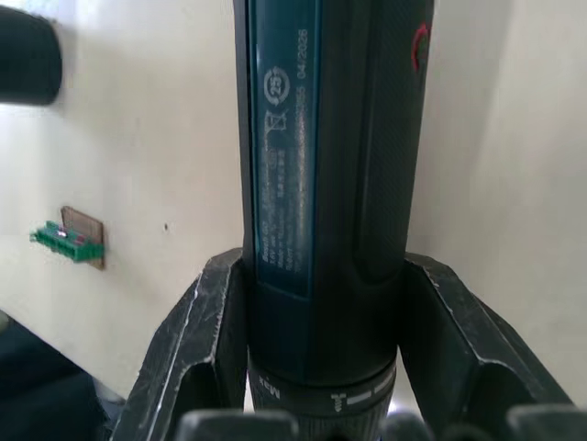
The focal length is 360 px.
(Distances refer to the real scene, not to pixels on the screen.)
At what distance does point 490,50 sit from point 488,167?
0.026 metres

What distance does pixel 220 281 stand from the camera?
0.242 feet

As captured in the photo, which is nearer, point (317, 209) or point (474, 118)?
point (317, 209)

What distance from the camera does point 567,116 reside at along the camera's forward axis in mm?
76

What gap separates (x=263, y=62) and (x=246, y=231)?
0.033 metres

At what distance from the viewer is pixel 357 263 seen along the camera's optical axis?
67 mm

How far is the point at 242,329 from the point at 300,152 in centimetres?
4.2

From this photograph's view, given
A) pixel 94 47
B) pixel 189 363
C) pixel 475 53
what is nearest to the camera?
pixel 189 363

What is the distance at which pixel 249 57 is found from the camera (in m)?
0.063

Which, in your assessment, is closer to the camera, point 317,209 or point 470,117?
point 317,209

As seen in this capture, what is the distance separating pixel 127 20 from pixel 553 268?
0.557ft

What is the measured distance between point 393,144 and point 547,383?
0.045 meters

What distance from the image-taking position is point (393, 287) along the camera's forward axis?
7.5cm

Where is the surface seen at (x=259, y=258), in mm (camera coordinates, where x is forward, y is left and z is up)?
(73, 7, -8)

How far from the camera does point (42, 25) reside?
17.6cm

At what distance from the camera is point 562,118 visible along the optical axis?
7.7 centimetres

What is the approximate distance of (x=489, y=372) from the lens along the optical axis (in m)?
0.057

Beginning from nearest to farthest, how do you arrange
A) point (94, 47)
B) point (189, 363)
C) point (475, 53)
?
point (189, 363) → point (475, 53) → point (94, 47)

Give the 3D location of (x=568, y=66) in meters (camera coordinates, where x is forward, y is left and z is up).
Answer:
(0.075, -0.058, 0.032)

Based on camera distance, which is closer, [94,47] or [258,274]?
[258,274]

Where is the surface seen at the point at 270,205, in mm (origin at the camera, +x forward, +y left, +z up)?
(68, 4, 2)

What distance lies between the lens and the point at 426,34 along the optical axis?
62 millimetres
